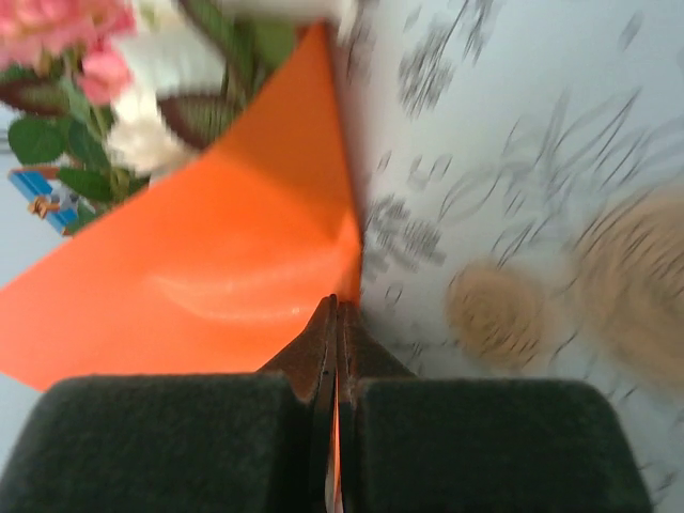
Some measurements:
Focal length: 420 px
Operator: How far back is point x=41, y=162 relative to point x=156, y=451, as seen by the camera?
Robot: 228 millimeters
Operator: What's the range from the camera to point x=192, y=205?
Robot: 149 millimeters
Operator: How far does the camera sit from point x=468, y=247?
Robot: 107 millimeters
Operator: Work out how far point x=592, y=18 is from the camera's viewpoint.
Robot: 78 millimeters
Operator: For point x=553, y=21 and point x=91, y=406, which is farther from the camera?
Robot: point x=553, y=21
